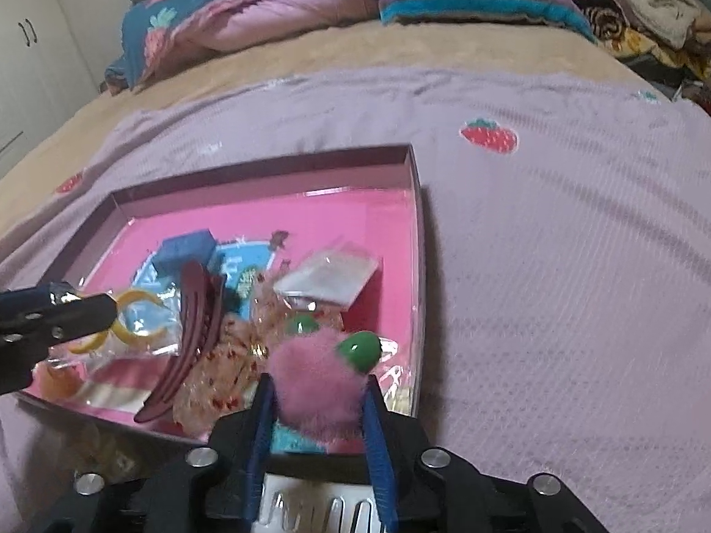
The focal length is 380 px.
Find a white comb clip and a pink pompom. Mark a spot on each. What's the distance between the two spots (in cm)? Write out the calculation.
White comb clip: at (331, 522), depth ~ 11.2 cm
Pink pompom: at (320, 392), depth ~ 11.2 cm
Gap in the image plane ~ 4.8 cm
Depth gap = 11.2 - 11.2 = 0.0 cm
Total distance = sqrt(gap in the image plane**2 + depth gap**2) = sqrt(4.8**2 + 0.0**2) = 4.8 cm
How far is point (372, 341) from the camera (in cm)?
12.5
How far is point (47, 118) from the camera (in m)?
1.84
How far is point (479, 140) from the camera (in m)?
0.31
